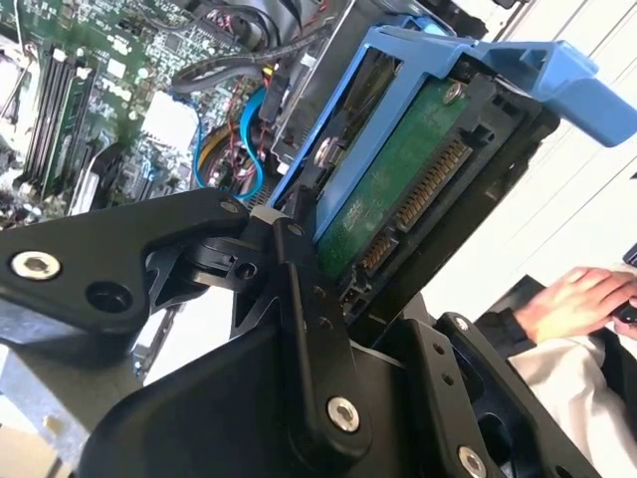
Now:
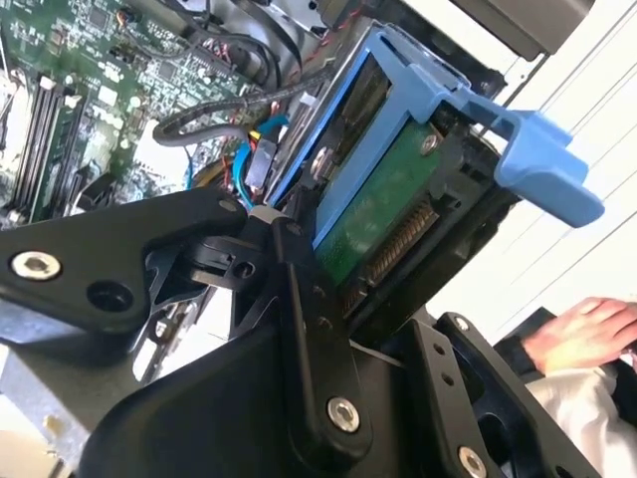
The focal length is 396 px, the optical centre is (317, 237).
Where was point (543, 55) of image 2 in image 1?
[519, 3]
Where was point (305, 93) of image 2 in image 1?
[306, 54]
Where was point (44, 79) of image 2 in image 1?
[57, 51]
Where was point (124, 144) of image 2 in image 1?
[132, 116]
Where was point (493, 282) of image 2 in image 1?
[483, 247]
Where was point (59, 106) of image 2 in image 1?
[70, 77]
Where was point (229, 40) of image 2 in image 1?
[232, 11]
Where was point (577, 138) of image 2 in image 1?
hidden
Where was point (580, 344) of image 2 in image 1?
[568, 311]
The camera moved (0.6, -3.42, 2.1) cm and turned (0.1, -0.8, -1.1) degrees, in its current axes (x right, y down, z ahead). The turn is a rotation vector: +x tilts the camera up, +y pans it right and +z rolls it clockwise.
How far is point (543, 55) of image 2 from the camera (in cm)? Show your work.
Same point in image 1: (519, 3)
Lens distortion: small
With the camera's turn undone = (519, 3) rotated by (-0.1, 0.8, 1.1) degrees = (530, 6)
Shift in y = 6 - 55 = -49 px
Pixels from centre = 6 - 237 = -231 px
Depth = (focal length * move down - pixels from centre * move ahead) / shift = (396 * (-3.42) - (-231) * 2.1) / (-49) = (-1354.32 - (-485.1)) / (-49) = -869.22 / (-49) = 17.7 cm
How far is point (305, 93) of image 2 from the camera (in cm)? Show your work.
Same point in image 1: (306, 54)
Lens distortion: small
With the camera's turn undone = (306, 54) rotated by (-0.1, 0.8, 1.1) degrees = (315, 55)
Shift in y = 55 - 93 = -38 px
Pixels from centre = 55 - 237 = -182 px
Depth = (focal length * move down - pixels from centre * move ahead) / shift = (396 * (-3.42) - (-182) * 2.1) / (-38) = (-1354.32 - (-382.2)) / (-38) = -972.12 / (-38) = 25.6 cm
